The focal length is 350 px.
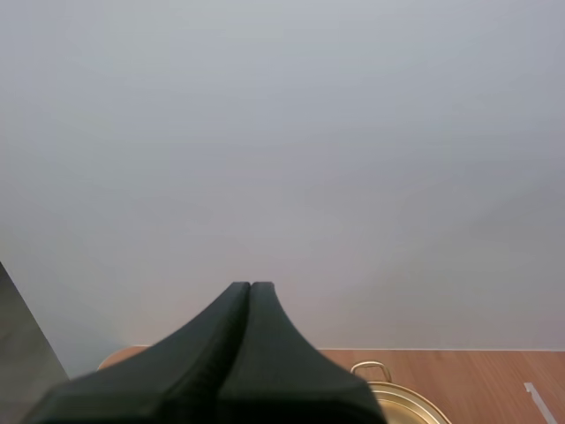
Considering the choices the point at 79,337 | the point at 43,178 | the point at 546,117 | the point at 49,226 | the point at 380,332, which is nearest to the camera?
the point at 546,117

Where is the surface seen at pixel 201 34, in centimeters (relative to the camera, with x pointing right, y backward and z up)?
(-9.1, -35.7, 18.4)

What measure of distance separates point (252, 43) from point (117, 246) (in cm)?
33.9

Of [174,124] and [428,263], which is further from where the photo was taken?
[428,263]

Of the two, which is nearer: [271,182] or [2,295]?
[271,182]

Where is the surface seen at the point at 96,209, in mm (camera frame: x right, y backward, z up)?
(-264, -468, 2)

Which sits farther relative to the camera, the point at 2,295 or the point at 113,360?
the point at 2,295

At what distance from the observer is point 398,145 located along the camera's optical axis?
406mm

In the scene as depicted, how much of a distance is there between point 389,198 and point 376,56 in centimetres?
17.1

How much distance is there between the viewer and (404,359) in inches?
21.59

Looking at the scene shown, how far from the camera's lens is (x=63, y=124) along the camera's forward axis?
41.2cm

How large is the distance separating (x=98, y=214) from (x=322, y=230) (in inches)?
12.19

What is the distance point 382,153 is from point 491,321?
33.5 cm

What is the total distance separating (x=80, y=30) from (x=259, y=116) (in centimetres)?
20.7

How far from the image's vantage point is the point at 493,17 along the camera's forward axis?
338 mm

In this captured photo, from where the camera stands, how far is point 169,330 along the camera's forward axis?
1.895 feet

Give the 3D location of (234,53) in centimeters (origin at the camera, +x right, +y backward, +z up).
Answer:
(-5.8, -36.4, 16.8)

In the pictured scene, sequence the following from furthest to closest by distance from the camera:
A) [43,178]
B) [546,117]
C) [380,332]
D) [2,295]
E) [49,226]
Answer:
[2,295] → [380,332] → [49,226] → [43,178] → [546,117]

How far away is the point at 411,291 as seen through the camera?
0.510 m

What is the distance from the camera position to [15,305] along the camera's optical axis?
4.907 ft

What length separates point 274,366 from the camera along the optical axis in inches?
2.42

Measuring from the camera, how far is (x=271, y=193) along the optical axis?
0.445m

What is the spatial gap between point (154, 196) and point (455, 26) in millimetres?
401
